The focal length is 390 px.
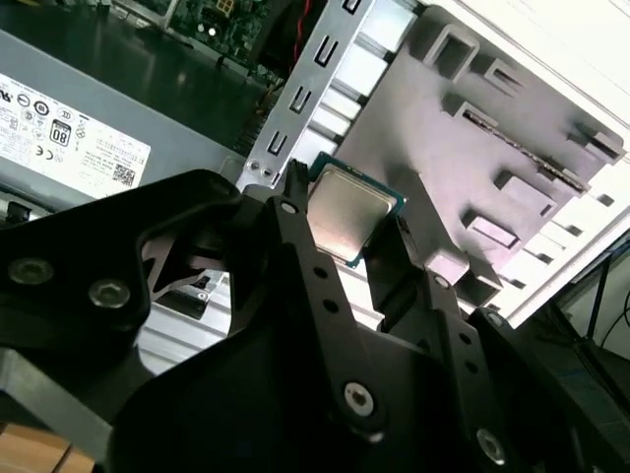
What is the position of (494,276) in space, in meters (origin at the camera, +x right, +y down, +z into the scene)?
(0.181, 0.042, 0.388)

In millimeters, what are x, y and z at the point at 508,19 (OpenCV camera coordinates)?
(149, -165, 295)

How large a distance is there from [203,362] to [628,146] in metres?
0.427

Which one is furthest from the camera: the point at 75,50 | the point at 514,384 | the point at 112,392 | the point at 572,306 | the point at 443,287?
the point at 572,306

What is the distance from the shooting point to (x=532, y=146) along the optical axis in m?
0.344

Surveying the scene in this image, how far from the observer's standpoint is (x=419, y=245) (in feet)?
0.853

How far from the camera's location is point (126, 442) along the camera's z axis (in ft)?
0.162

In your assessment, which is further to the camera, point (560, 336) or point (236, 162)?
point (560, 336)

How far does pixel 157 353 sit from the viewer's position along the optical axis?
49.7cm

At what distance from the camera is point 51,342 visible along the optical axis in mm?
59

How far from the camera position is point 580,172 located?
0.356 m

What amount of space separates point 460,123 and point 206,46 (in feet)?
0.721

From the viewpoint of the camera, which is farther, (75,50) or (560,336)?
(560,336)

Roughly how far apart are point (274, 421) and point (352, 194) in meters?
0.094

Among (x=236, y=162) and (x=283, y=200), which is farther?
(x=236, y=162)

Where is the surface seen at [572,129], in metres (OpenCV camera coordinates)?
(0.224, -0.091, 0.335)

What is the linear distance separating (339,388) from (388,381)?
19mm

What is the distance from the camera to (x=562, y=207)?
37.3 cm

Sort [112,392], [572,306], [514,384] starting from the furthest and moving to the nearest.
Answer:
[572,306] > [514,384] > [112,392]

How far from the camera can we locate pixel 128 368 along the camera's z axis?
0.065 m

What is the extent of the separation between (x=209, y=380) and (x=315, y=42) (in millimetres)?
138

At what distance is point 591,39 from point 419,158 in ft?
0.512

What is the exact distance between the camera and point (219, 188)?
0.353 feet
